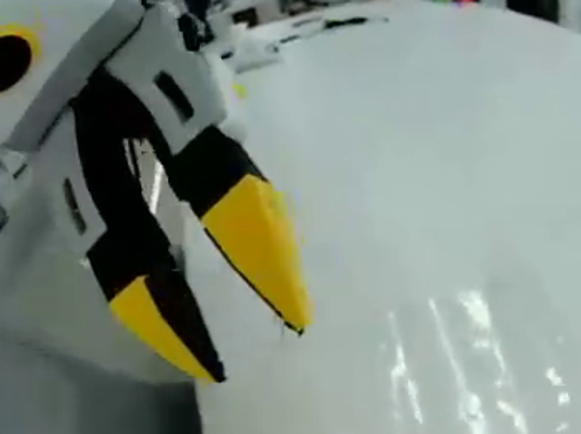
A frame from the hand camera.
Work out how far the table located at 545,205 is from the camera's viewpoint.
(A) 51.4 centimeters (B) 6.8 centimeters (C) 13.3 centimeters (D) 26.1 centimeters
(D)
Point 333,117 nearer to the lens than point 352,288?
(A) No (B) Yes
(A)
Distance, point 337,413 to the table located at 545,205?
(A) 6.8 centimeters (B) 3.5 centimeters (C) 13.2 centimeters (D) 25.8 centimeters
(D)
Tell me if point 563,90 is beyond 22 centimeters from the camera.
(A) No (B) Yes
(B)
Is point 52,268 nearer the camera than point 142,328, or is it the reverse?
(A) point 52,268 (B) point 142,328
(B)
